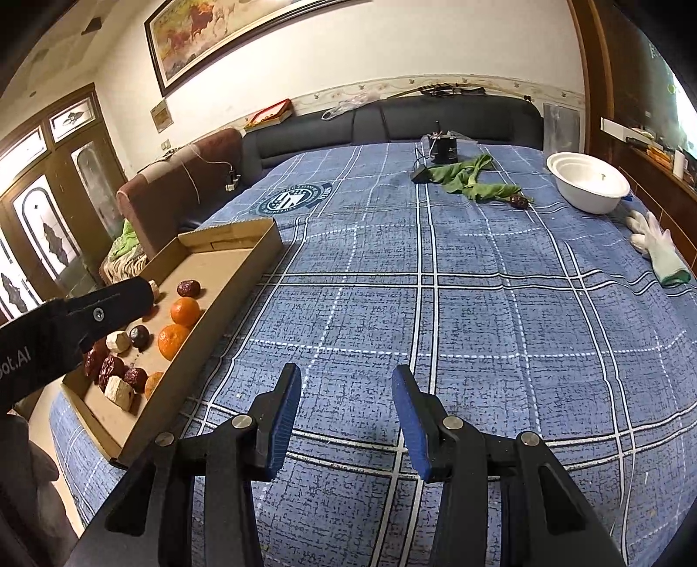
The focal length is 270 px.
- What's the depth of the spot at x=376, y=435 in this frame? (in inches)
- Maybe 5.7 in.
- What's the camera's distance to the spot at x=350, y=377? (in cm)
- The camera is 17.6 cm from the spot at x=350, y=377.
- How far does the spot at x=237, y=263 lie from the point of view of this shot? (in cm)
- It's roughly 32.0 cm from the lens.
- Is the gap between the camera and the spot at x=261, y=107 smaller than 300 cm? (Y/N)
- Y
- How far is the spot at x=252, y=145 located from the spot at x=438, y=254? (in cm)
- Around 166.1 cm, point to point.
